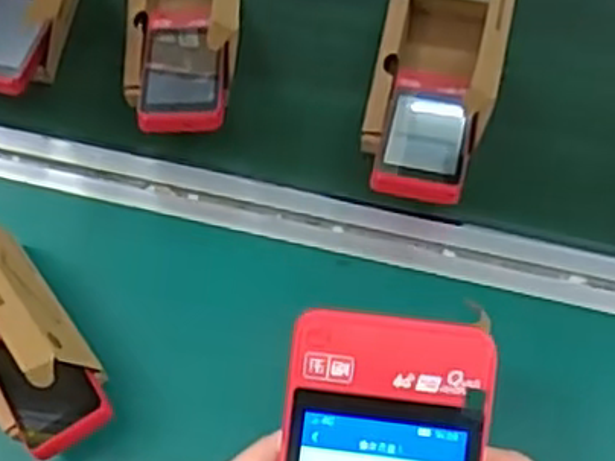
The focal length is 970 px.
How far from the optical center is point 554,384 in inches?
29.05

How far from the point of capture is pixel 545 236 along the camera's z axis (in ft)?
2.46

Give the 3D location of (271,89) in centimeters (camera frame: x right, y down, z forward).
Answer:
(-3.1, -11.9, 82.8)

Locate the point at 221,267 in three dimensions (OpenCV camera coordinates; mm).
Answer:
(-68, 29, 758)

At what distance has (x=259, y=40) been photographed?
2.900ft

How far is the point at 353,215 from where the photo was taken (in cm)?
76.6

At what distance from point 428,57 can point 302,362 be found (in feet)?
1.82

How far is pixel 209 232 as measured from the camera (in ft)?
2.51

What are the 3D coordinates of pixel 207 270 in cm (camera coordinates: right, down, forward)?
(-7.9, 3.1, 75.6)

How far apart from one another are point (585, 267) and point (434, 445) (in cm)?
47.2

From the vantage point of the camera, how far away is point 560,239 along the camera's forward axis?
2.457 feet

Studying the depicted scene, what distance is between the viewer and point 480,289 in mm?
752

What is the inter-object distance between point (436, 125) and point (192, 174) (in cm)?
19.7

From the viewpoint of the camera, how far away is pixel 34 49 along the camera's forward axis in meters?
0.75

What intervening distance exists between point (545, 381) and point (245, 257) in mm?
246

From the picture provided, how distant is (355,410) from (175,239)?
0.48 m

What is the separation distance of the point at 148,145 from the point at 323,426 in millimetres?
538

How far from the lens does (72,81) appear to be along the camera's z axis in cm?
82.1
